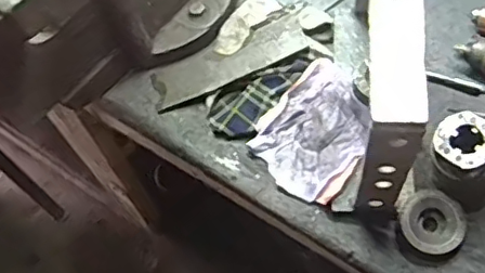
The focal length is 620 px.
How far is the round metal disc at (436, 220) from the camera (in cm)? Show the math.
Endpoints: (431, 189), (431, 258)
True size ≈ 8.5 cm
Apparent size = 258 - 189 = 69 px
Distance from the camera = focal length * true size / apparent size = 620 * 8.5 / 69 = 76.4 cm
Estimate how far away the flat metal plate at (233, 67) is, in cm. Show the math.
Endpoints: (157, 92), (302, 29)
True size ≈ 22.5 cm
Apparent size = sqrt((302 - 157)^2 + (92 - 29)^2) = 158 px
Distance from the camera = focal length * true size / apparent size = 620 * 22.5 / 158 = 88.3 cm
